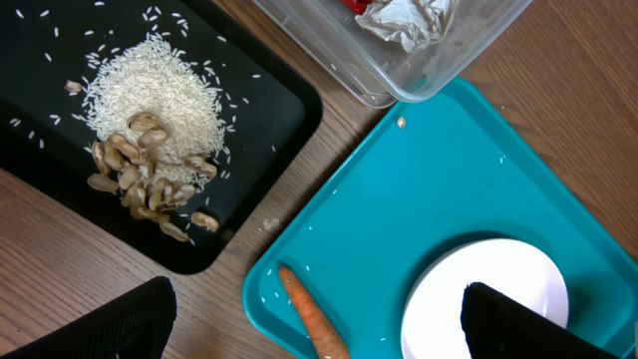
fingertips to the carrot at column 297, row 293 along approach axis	0.15 metres.
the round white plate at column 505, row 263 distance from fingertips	0.32 metres.
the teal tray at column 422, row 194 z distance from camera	0.32 metres.
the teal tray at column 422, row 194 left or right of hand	Right.
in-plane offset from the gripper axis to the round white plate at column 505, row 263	0.20 metres to the right, then 0.16 metres down.
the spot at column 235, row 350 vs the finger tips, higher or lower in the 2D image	Lower.
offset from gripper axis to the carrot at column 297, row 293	0.02 metres to the left, then 0.15 metres down.
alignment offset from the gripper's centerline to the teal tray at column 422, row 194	0.10 metres to the right, then 0.08 metres down.
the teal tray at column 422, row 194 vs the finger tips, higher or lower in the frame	Higher.
